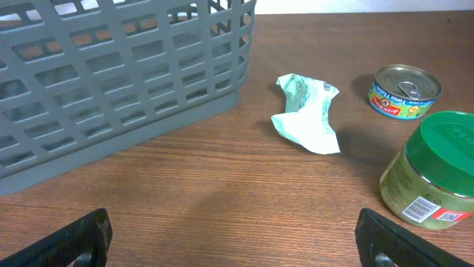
If the green lid were shoved to the left across the picture, would it head toward the edge or the middle? the middle
To grab the green lid, should the gripper head left or right in the camera's view? right
